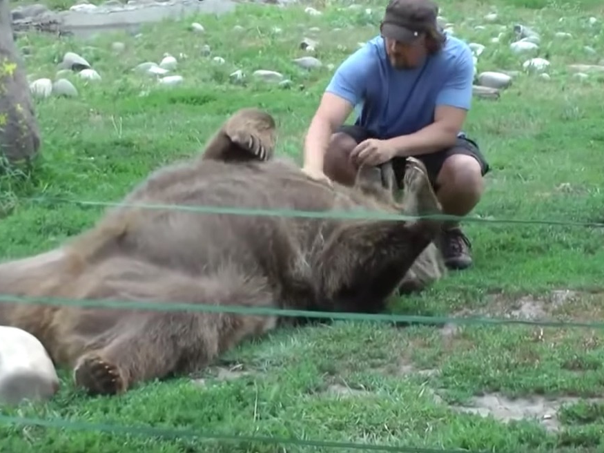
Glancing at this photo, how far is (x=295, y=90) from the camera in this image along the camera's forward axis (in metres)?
10.8

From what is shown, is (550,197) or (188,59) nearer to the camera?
(550,197)

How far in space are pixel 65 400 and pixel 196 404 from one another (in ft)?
1.30

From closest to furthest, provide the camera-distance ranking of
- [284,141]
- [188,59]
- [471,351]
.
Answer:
[471,351] → [284,141] → [188,59]

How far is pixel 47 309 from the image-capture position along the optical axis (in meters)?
4.63

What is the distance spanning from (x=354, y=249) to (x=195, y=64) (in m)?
6.82

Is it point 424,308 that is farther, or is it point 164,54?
point 164,54

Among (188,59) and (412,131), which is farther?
(188,59)

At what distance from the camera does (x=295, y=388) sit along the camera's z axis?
436 cm

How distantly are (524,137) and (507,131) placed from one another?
0.76 feet

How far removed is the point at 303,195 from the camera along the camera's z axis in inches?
207

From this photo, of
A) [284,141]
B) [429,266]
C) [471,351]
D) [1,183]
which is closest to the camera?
[471,351]

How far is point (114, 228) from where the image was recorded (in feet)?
16.3

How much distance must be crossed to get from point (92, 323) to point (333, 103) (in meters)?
2.07

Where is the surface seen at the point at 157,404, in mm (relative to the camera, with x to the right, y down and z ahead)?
(-436, 535, 4134)

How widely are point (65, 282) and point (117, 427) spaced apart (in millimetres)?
1273

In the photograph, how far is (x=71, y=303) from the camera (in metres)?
3.89

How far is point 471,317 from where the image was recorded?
5.32m

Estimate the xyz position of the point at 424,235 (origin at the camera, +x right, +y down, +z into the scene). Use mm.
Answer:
(457, 35, 5164)

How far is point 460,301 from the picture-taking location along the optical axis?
5.54 meters

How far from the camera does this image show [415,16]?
5907 millimetres

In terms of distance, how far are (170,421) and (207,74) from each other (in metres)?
7.55

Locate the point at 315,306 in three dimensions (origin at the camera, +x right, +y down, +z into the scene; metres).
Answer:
(0.05, 0.30, 5.16)
